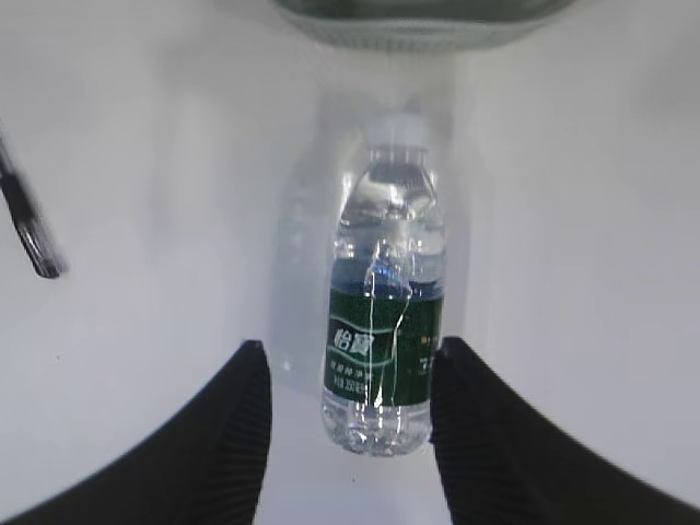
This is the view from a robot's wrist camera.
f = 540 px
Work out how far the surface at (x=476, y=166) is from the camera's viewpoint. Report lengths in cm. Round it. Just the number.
31

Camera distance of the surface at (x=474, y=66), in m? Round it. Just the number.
0.30

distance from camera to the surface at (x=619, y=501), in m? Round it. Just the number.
0.06

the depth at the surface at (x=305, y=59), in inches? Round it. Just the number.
12

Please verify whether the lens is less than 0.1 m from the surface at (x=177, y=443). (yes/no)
yes

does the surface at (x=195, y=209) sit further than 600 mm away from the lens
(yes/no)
no

